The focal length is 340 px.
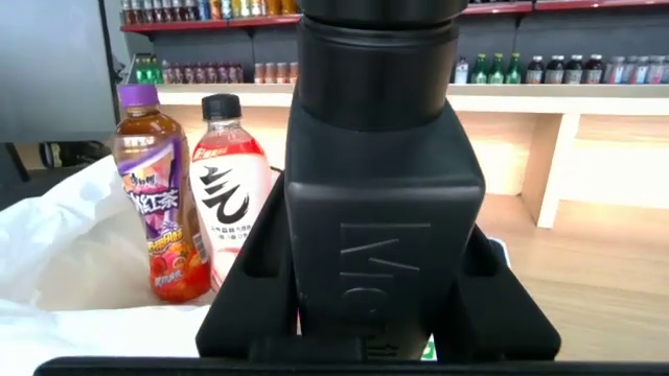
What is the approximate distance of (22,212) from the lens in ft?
0.915

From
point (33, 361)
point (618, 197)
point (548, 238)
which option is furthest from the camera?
point (618, 197)

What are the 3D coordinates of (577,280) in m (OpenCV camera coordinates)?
(0.261, 0.098, 0.360)

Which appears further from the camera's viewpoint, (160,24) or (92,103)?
(160,24)

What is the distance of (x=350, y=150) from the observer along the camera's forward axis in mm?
61

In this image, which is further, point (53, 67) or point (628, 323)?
point (53, 67)

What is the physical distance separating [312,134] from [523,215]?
506 millimetres

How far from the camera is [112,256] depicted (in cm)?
32.9

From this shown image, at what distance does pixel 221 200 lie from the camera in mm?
257

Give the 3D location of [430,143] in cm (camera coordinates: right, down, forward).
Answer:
(1.8, -0.8, 6.3)

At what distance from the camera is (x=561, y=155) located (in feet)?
1.368

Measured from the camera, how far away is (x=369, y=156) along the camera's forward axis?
0.061 m

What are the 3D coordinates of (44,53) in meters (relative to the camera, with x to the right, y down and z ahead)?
(-0.472, -0.221, 0.551)

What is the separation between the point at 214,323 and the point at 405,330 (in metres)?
0.046

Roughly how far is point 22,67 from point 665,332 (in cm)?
90.6

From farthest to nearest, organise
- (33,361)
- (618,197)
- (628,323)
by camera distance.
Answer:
(618,197) > (628,323) > (33,361)

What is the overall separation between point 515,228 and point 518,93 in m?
0.177

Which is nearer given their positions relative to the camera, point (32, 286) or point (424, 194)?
point (424, 194)

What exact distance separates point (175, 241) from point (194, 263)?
0.032 metres

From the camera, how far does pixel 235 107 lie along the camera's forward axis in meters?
0.257

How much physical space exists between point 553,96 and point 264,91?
1.268ft

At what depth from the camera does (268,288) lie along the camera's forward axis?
7.5cm

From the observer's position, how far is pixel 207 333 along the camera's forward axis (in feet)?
0.216
